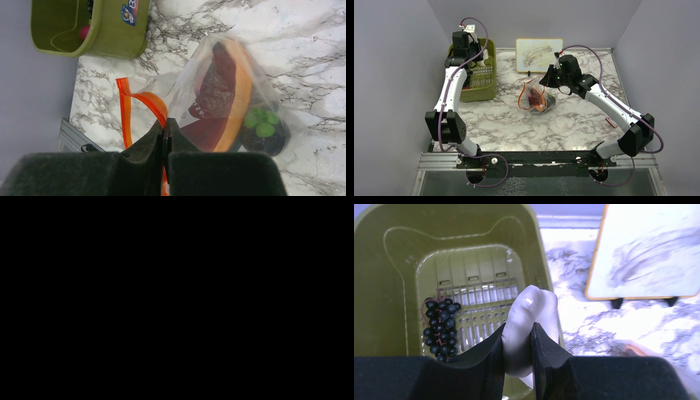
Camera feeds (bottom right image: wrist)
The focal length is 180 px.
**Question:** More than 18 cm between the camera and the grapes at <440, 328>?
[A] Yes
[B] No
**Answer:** [A]

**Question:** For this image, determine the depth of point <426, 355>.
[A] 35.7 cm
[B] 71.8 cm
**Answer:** [A]

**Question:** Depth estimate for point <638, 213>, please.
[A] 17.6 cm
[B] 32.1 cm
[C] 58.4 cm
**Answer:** [B]

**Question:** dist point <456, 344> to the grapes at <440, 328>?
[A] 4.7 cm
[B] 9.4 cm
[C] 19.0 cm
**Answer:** [A]

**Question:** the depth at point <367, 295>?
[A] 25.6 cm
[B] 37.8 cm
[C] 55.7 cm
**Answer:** [A]

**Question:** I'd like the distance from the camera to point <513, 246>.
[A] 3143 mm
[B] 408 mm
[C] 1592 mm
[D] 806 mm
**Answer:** [B]

